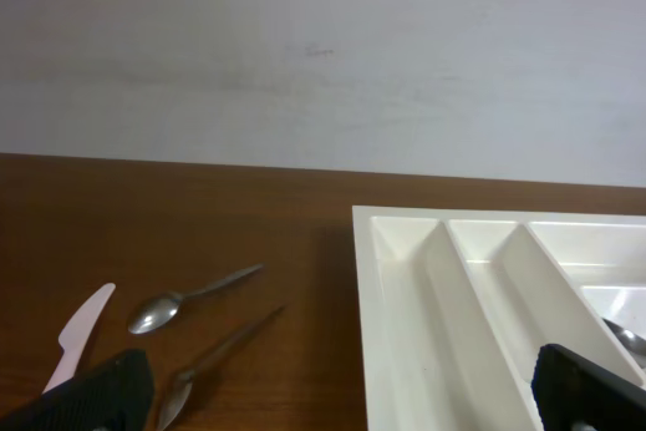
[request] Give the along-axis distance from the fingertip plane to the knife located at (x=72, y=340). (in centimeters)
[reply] 16.8 centimeters
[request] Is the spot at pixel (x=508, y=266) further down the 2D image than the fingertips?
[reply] No
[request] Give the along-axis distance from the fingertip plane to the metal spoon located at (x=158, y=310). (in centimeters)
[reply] 19.1 centimeters
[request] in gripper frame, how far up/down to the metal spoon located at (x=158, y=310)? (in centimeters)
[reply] 13.4 centimeters down
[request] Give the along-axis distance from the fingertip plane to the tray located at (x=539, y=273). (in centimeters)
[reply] 24.0 centimeters
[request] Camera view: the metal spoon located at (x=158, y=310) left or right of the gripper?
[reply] Left
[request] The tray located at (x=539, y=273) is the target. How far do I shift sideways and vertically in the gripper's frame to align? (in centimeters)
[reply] 17.6 centimeters right / 12.9 centimeters down
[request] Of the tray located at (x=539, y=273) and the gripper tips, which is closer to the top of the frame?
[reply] The tray located at (x=539, y=273)
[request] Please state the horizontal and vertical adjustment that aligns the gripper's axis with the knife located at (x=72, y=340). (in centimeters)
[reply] 21.2 centimeters left / 14.5 centimeters down
